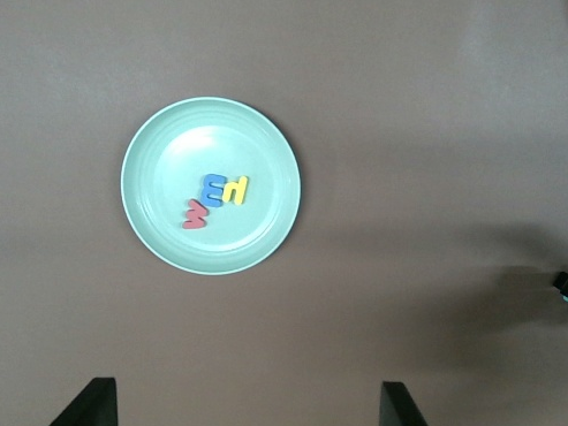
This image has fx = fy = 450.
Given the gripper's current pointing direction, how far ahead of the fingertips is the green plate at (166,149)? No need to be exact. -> About 35 cm.
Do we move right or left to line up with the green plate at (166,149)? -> Easy: left.
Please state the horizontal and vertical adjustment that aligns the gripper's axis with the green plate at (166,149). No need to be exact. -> Shift 12 cm left and 13 cm up.
